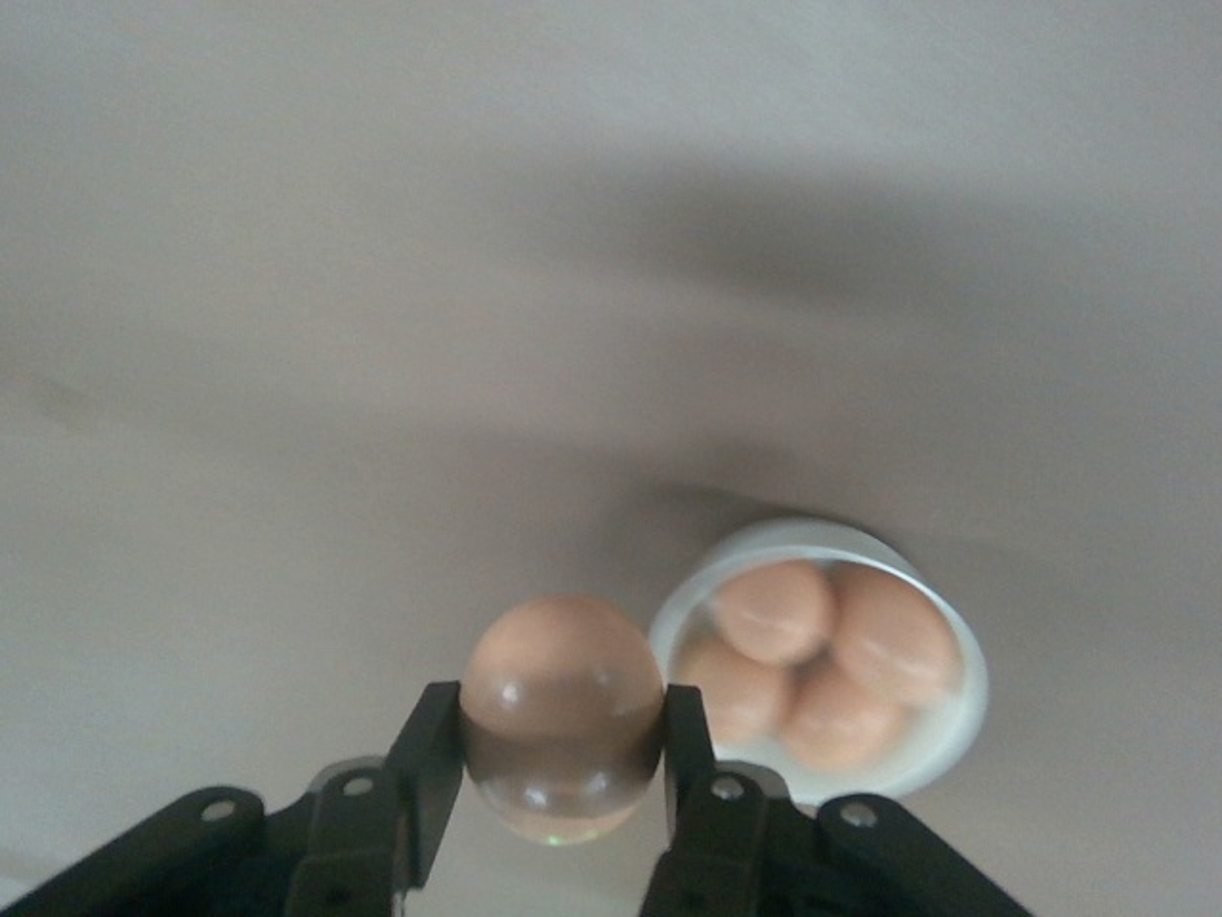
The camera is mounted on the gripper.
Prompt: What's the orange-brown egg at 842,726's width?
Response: That'd be about 0.041 m.

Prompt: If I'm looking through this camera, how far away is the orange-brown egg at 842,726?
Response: Depth: 0.283 m.

